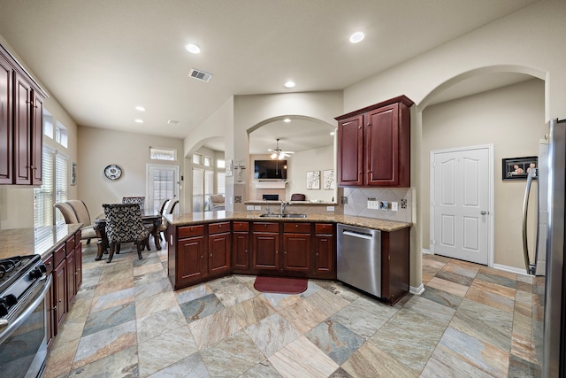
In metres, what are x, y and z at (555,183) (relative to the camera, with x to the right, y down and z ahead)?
(1.51, -0.03, 1.15)

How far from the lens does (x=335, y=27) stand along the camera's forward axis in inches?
83.7

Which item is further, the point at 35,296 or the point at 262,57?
the point at 262,57

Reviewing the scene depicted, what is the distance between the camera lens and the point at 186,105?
4238 millimetres

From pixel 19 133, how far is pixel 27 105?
352 mm

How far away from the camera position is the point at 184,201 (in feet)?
22.7

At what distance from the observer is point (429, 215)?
4.10m

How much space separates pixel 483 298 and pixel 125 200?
283 inches

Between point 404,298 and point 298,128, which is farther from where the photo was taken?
point 298,128

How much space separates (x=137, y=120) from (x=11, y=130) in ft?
12.6

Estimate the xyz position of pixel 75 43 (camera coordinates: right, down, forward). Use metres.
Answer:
(-2.33, -1.63, 2.35)

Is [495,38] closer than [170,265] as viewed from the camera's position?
Yes

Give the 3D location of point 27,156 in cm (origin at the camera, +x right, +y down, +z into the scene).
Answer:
(-240, -31, 196)

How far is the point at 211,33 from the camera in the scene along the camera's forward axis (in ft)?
7.24

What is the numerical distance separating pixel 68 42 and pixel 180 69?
1.13m

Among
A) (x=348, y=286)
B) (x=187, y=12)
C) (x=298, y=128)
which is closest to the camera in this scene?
(x=187, y=12)

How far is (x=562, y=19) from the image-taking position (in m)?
1.73

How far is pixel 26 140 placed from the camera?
195 centimetres

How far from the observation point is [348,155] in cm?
296

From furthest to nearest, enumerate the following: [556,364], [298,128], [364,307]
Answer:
1. [298,128]
2. [364,307]
3. [556,364]

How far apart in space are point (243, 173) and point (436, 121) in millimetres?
3770

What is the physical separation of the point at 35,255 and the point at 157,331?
1.14m

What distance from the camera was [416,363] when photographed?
1.59m
